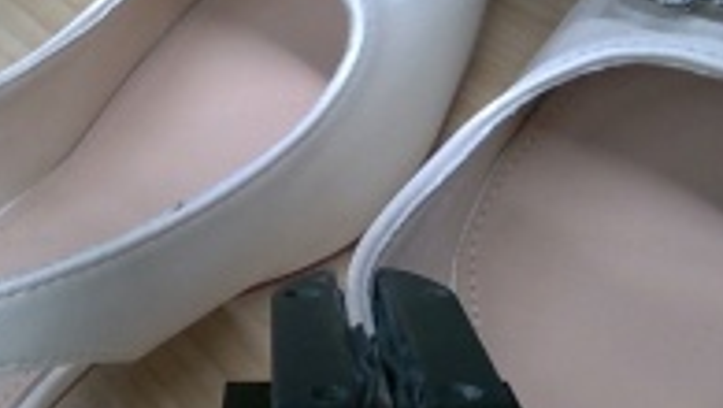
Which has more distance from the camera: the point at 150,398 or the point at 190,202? point at 150,398
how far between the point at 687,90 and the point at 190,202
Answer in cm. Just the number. 9
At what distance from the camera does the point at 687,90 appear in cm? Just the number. 15
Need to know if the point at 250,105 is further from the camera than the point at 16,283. Yes.
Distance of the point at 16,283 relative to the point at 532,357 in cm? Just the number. 10
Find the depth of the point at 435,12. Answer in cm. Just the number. 15
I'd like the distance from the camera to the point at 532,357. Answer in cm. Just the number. 15
